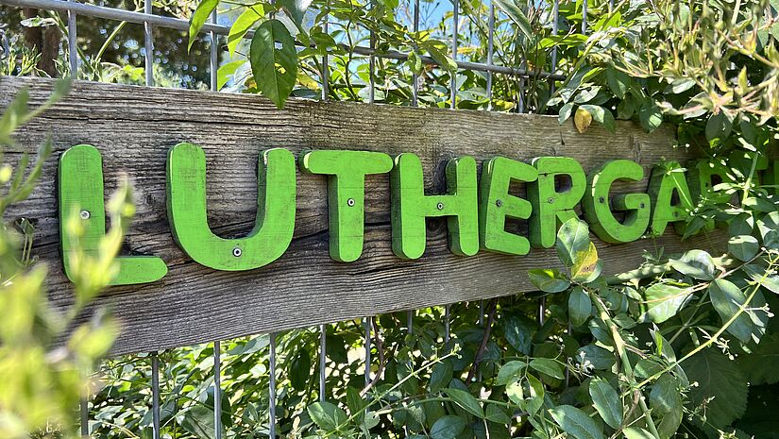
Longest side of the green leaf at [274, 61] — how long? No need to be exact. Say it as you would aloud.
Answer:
ninety millimetres
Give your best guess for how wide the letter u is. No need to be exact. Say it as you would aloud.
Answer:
one hundred thirty-one millimetres
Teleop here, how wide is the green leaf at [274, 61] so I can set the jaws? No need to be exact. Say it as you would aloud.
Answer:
forty-six millimetres
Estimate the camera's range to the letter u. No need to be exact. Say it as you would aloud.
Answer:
eight hundred nineteen millimetres
